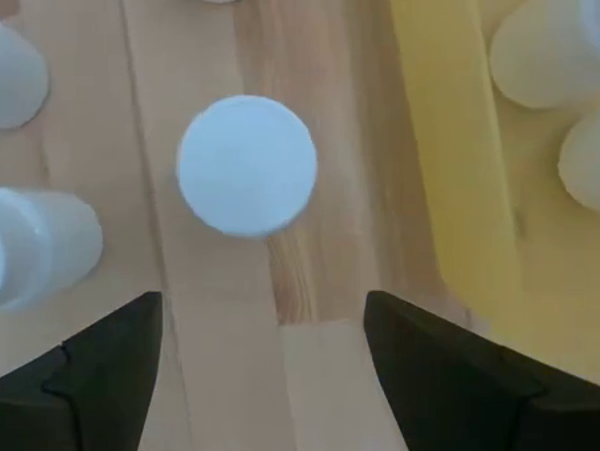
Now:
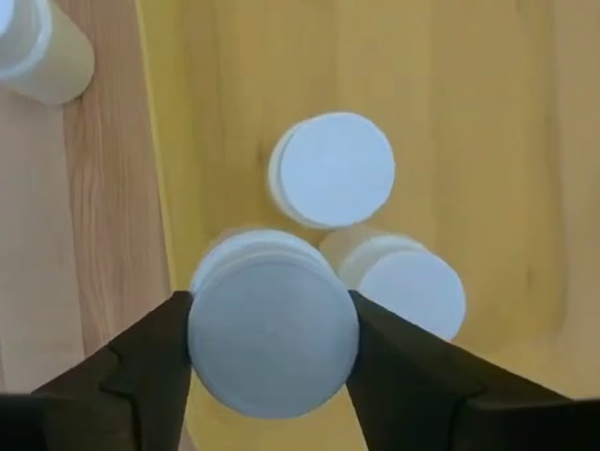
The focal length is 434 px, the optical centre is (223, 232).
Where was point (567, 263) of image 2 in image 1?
out of view
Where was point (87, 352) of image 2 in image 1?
[280, 302]
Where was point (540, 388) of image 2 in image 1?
on the gripper
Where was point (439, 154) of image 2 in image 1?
out of view
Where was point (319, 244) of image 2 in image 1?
[566, 135]
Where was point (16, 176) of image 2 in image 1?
[181, 96]
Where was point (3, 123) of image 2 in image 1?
[161, 34]
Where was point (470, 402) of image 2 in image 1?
on the gripper
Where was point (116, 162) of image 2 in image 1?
[302, 64]
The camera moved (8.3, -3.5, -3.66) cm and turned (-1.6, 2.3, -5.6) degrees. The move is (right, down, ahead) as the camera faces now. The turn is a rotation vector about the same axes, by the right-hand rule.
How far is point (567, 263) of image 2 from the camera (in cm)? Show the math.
In image 1: out of view, so can't triangulate
Estimated depth ≈ 20.4 cm
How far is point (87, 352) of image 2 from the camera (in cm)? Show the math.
In image 1: (280, 302)
Lens distortion: small
Without the rotation = (280, 302) rotated by (1.6, -2.3, 5.6) degrees = (256, 294)
Disparity in x = 256 - 87 = 169 px
Pixels from centre = 256 - 223 = 33 px
Depth = (focal length * move right - pixels from centre * move ahead) / disparity = (434 * 8.3 - 33 * (-3.66)) / 169 = (3602.2 - (-120.78)) / 169 = 3722.98 / 169 = 22.0 cm
